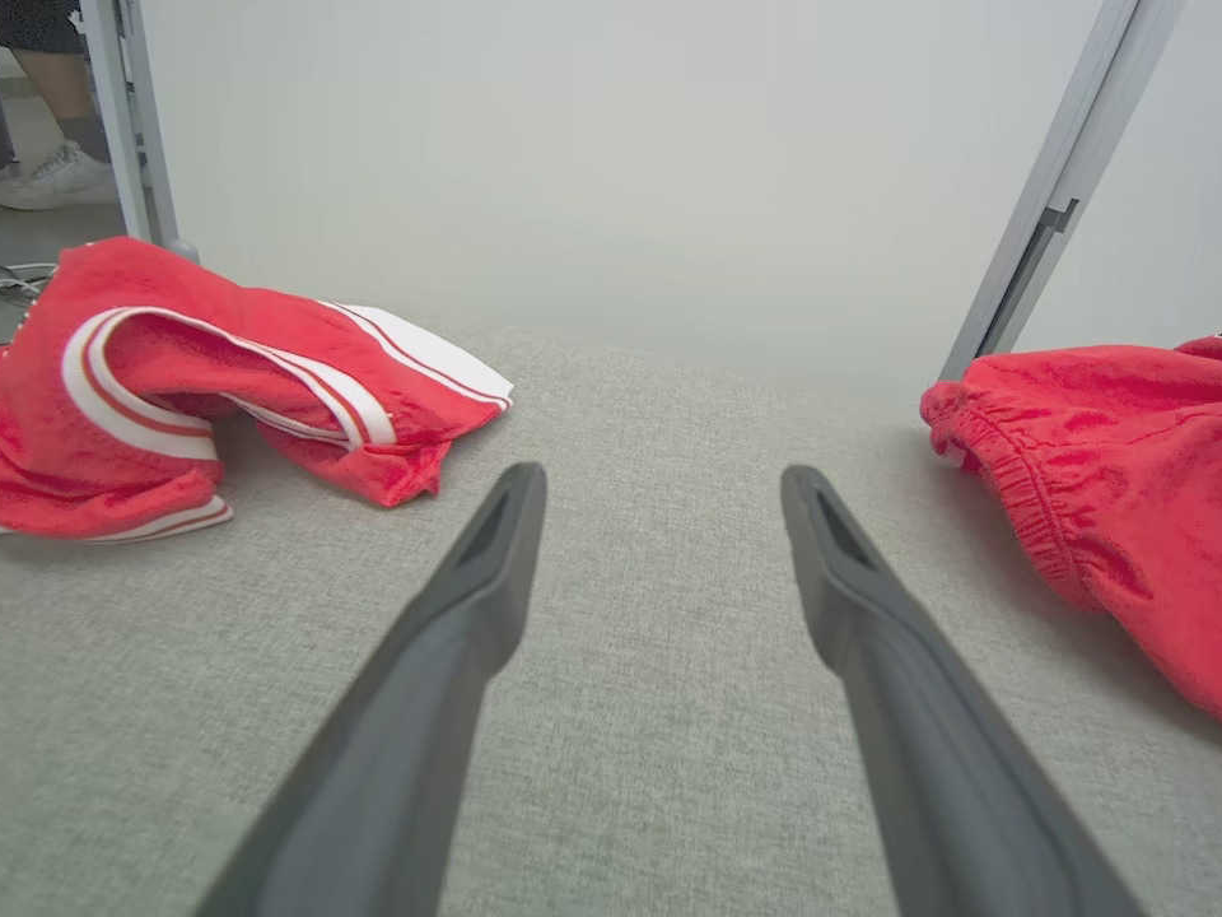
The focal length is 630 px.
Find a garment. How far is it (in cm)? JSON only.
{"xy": [37, 434], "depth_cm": 19.5}
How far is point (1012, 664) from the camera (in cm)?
24.3
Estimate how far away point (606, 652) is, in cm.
21.8
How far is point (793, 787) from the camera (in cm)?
18.9
